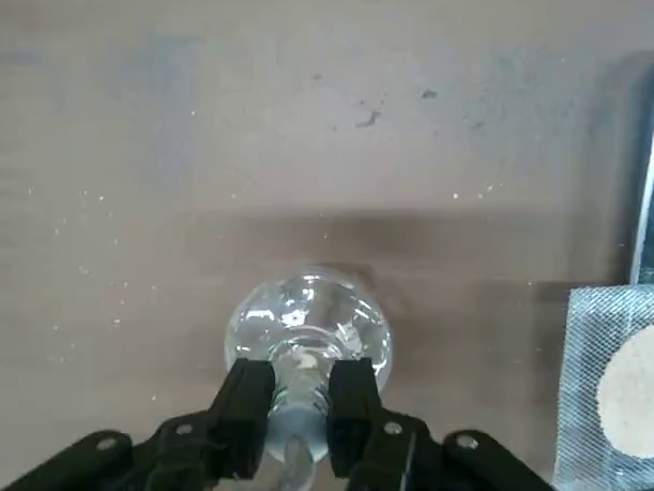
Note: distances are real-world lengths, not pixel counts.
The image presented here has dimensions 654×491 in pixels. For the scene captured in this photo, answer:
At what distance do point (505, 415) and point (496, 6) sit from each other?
0.777 feet

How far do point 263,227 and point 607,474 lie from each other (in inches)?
9.73

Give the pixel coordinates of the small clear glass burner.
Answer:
(308, 328)

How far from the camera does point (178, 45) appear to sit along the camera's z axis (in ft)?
0.76

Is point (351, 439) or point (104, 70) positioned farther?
point (104, 70)

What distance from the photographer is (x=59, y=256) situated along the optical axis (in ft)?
0.85

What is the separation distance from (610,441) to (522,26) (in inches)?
9.19

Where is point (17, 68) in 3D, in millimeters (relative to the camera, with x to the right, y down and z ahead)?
(-179, -103, 240)

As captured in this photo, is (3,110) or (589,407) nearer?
(589,407)

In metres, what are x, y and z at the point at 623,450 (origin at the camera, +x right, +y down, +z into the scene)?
(0.169, 0.117, 0.233)

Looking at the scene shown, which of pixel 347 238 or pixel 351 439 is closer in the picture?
pixel 351 439

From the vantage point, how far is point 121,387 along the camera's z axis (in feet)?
0.89

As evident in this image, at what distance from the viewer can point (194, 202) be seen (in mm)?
246

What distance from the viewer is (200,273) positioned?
0.834 feet

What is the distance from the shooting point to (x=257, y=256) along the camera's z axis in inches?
9.83

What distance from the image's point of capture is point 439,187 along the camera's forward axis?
23.5 cm

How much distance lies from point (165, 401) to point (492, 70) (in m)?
0.28

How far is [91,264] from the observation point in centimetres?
25.8
